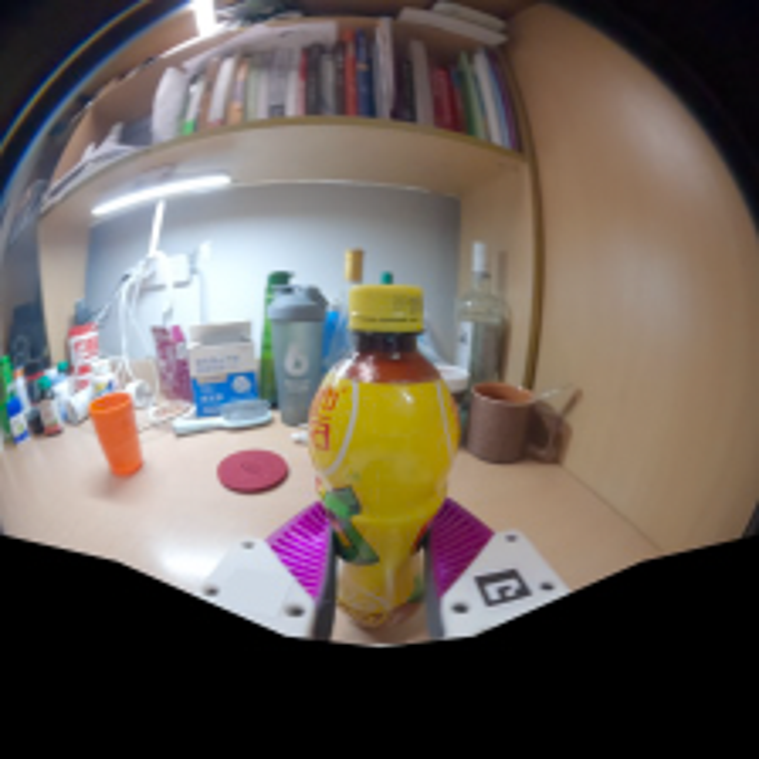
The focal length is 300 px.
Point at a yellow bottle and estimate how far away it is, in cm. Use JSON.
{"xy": [384, 452], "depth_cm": 8.2}
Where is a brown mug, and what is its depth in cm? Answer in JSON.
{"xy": [506, 421], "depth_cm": 36.1}
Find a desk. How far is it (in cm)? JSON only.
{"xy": [154, 516], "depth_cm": 20.9}
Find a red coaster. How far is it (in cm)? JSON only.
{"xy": [252, 472], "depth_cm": 31.9}
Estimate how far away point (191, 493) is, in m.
0.265
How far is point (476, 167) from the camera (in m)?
0.403
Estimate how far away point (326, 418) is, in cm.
8.8
